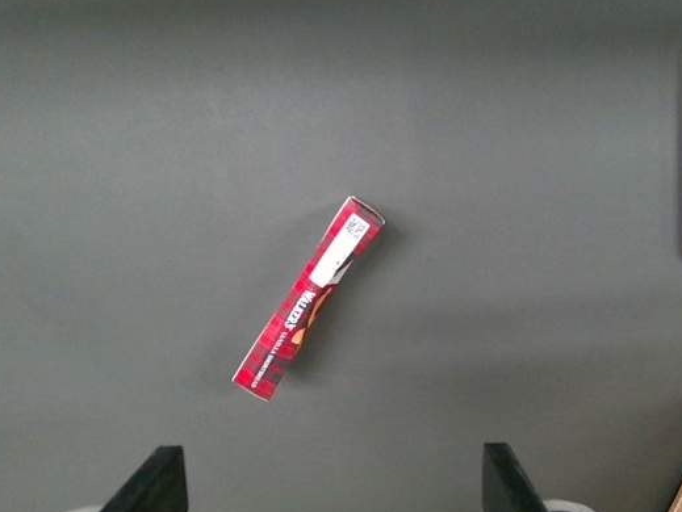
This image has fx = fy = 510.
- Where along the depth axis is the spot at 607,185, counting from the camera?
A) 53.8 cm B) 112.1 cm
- A
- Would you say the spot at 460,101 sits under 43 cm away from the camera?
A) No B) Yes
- A
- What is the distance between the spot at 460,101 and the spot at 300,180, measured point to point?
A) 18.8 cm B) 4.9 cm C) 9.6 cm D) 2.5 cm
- A
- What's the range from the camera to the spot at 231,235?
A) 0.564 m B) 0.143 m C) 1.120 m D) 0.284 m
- A
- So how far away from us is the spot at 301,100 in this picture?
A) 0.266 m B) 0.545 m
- B
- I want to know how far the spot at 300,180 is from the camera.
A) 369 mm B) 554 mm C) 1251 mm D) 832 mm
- B
